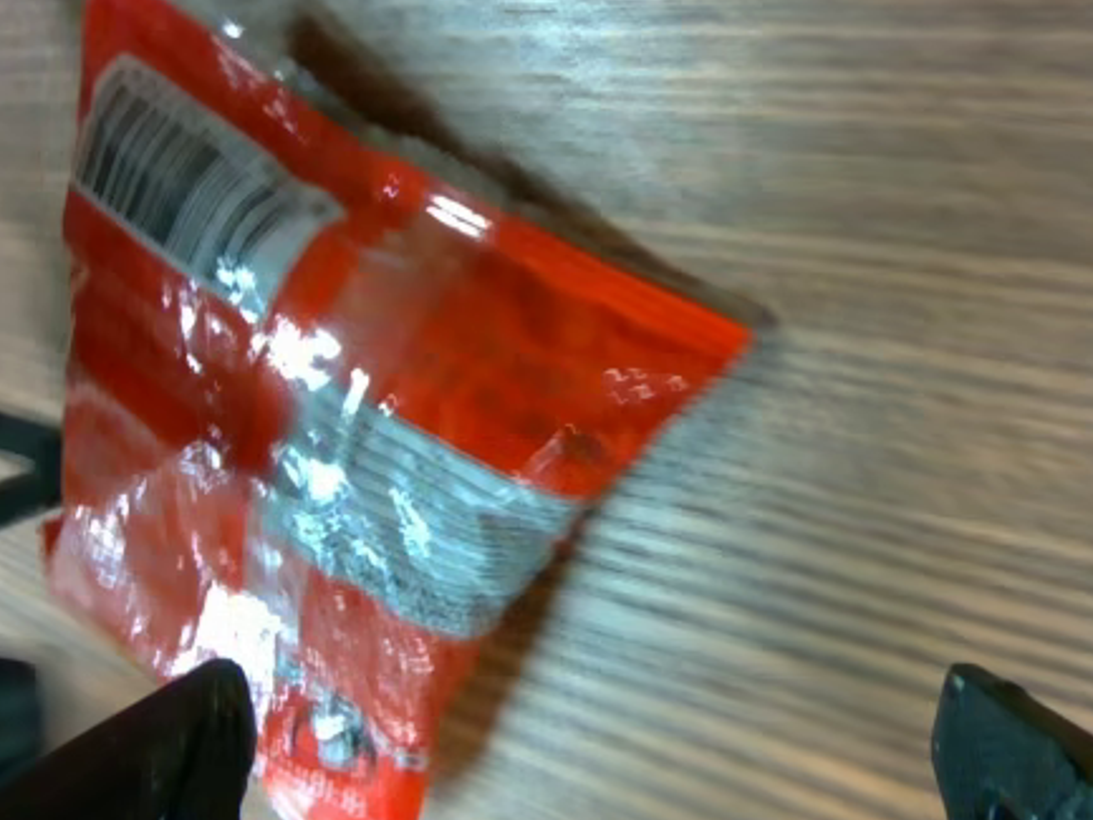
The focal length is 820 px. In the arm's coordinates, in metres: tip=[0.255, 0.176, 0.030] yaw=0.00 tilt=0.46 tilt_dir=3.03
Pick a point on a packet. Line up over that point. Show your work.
Packet: pixel (379, 379)
Where the gripper would land: (715, 528)
Gap right in the image ≈ -0.041 m
Gap up in the image ≈ 0.027 m
Image right, in the arm's axes = (cos(yaw), sin(yaw)) = (cos(0.00), sin(0.00)) = (1.000, 0.000)
Image up, in the arm's axes = (-sin(yaw), cos(yaw)) = (0.000, 1.000)
Move = gap right × image right + gap up × image up = -0.041 × (1.000, 0.000) + 0.027 × (0.000, 1.000) = (-0.041, 0.027) m
Goal = tip + move = (0.255, 0.176) + (-0.041, 0.027) = (0.214, 0.203) m
Distance to move = √((-0.041)² + 0.027²) = 0.049 m
Already lined up (within 0.02 m)? 0.049 ≥ 0.02, so no
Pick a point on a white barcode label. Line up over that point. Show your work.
White barcode label: pixel (177, 175)
Where the gripper would land: (715, 528)
Gap right in the image ≈ -0.078 m
Gap up in the image ≈ 0.053 m
Image right, in the arm's axes = (cos(yaw), sin(yaw)) = (cos(0.00), sin(0.00)) = (1.000, 0.000)
Image up, in the arm's axes = (-sin(yaw), cos(yaw)) = (0.000, 1.000)
Move = gap right × image right + gap up × image up = -0.078 × (1.000, 0.000) + 0.053 × (0.000, 1.000) = (-0.078, 0.053) m
Goal = tip + move = (0.255, 0.176) + (-0.078, 0.053) = (0.177, 0.229) m
Distance to move = √((-0.078)² + 0.053²) = 0.094 m
Already lined up (within 0.02 m)? 0.094 ≥ 0.02, so no
